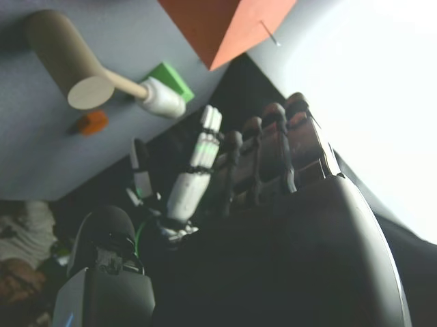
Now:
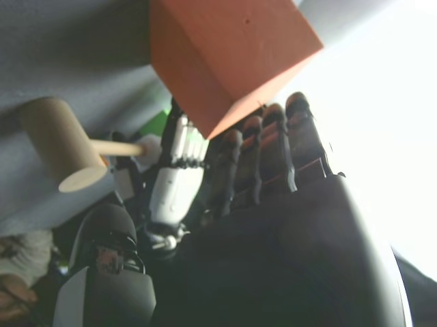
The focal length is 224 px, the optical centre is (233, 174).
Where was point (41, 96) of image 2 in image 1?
[46, 8]
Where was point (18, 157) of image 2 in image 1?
[20, 89]
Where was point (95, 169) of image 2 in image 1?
[101, 85]
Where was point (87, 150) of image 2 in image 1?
[91, 61]
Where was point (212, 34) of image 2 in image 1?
out of view
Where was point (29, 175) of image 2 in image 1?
[30, 118]
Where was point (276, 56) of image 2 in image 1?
out of view
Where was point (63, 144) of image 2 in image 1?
[68, 53]
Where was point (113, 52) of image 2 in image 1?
out of view
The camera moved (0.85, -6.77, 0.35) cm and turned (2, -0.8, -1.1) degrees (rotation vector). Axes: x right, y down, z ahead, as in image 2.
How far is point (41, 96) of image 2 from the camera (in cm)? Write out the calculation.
Same point in image 1: (46, 8)
Lens distortion: too large to triangulate
Estimated depth: about 17.8 cm
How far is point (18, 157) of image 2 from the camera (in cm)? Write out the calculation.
Same point in image 1: (20, 89)
Lens distortion: too large to triangulate
Estimated depth: about 23.3 cm
